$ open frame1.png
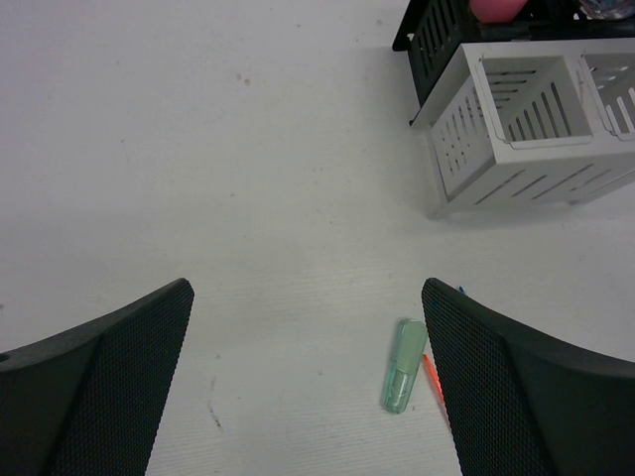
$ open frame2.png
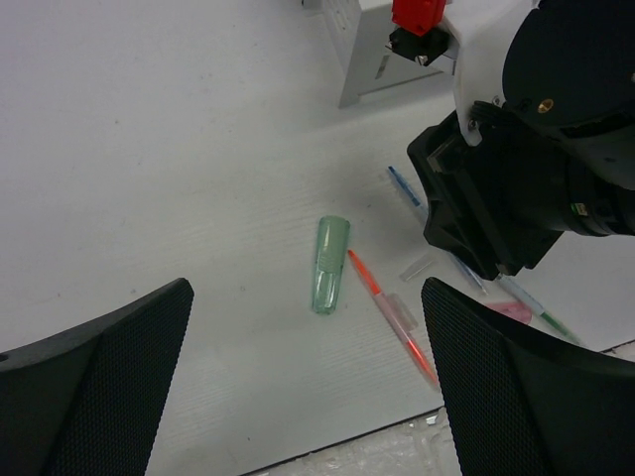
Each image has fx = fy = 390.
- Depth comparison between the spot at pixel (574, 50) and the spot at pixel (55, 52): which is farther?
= spot at pixel (55, 52)
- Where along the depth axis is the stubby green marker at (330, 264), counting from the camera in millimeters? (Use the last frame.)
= 331
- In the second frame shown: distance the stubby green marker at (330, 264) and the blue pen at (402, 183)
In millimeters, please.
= 101
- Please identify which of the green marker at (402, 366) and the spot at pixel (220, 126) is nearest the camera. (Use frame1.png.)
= green marker at (402, 366)
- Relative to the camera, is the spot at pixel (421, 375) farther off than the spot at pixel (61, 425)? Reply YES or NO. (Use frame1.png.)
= YES
